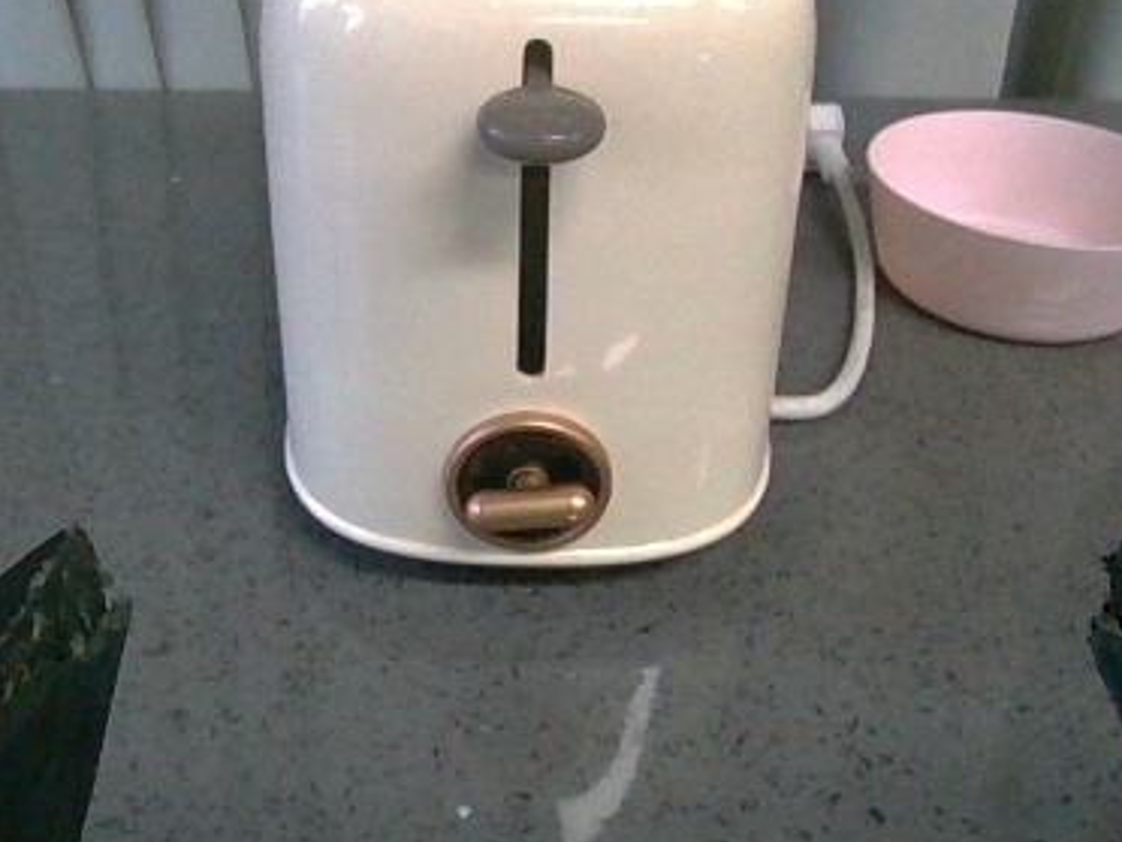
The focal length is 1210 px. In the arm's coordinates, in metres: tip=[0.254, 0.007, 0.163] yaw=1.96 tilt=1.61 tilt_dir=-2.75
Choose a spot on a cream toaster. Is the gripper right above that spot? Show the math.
Cream toaster: pixel (535, 110)
Going straight down, the gripper lands: below the picture
Gap right in the picture ≈ 0.003 m
Gap up in the picture ≈ 0.137 m
Picture right, in the arm's axes = (cos(yaw), sin(yaw)) = (cos(1.96), sin(1.96)) = (-0.379, 0.925)
Picture up, in the arm's axes = (-sin(yaw), cos(yaw)) = (-0.925, -0.379)
Move = gap right · picture right + gap up · picture up = 0.003 · (-0.379, 0.925) + 0.137 · (-0.925, -0.379) = (-0.128, -0.049) m
Target = tip + move = (0.254, 0.007) + (-0.128, -0.049) = (0.126, -0.042) m
Distance to move = √((-0.128)² + (-0.049)²) = 0.137 m
Lined up (within 0.02 m)? 0.137 ≥ 0.02, so no
